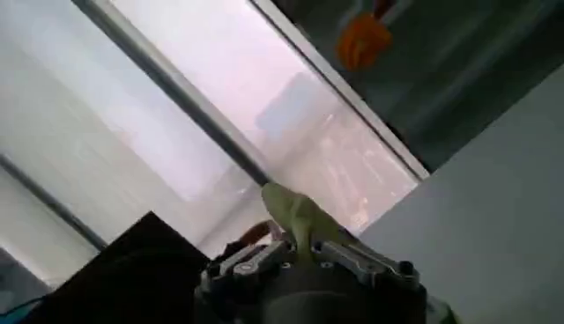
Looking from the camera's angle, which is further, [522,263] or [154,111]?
[154,111]

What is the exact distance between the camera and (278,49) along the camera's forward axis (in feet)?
5.340

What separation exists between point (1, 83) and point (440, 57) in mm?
2594

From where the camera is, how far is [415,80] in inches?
55.92

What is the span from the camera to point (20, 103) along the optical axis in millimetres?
1875

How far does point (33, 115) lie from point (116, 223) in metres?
0.881

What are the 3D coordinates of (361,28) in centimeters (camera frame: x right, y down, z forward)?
(28.4, -49.4, 104.3)

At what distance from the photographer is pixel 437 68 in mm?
1349

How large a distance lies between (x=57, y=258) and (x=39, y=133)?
941 millimetres

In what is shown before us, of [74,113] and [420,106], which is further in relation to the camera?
[74,113]

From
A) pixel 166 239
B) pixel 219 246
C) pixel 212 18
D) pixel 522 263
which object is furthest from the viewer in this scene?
pixel 219 246

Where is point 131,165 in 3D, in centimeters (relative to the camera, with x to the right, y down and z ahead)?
(-100.9, 0.3, 193.2)

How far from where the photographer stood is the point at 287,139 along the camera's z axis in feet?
5.836

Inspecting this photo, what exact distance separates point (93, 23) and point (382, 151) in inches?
73.72

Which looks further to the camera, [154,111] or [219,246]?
[219,246]

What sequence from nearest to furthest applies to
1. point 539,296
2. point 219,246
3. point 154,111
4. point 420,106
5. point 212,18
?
point 539,296 < point 420,106 < point 212,18 < point 154,111 < point 219,246

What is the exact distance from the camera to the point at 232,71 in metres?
1.704

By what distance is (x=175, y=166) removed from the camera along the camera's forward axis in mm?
1907

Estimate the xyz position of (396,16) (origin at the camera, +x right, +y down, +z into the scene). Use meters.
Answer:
(0.416, -0.549, 1.060)

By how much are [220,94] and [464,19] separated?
1312 mm

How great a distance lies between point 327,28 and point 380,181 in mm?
924

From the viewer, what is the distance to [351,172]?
5.857 ft

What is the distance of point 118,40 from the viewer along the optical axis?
1.711 m
